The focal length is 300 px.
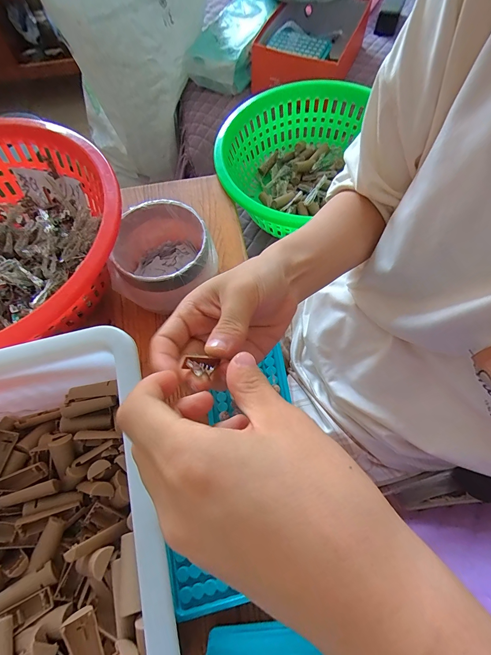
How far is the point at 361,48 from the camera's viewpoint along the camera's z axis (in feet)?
2.512

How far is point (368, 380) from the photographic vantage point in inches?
13.97

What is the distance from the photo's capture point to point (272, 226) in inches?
20.20

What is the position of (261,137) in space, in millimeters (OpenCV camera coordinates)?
(30, -366, 601)

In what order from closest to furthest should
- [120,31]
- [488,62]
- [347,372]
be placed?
[488,62] → [347,372] → [120,31]

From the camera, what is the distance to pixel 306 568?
86mm

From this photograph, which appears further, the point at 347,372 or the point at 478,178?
the point at 347,372

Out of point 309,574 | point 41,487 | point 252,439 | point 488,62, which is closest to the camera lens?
point 309,574

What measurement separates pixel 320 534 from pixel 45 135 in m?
0.501

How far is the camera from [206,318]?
0.199 metres

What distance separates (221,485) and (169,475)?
1.8 centimetres

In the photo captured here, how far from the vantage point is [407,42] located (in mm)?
220

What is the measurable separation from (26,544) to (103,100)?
82.0 cm

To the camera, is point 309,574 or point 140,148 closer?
point 309,574

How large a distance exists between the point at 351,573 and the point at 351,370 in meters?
0.295

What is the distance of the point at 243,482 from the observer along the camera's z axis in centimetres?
9.6

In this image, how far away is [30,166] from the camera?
419mm

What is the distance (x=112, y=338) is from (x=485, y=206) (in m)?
0.285

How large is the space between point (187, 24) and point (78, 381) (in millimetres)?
807

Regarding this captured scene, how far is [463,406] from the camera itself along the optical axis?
292 millimetres

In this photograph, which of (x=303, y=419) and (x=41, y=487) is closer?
(x=303, y=419)

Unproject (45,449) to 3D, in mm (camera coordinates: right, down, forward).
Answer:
(-197, 121, 290)

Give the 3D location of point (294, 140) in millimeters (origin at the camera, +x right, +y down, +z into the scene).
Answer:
(100, -380, 634)
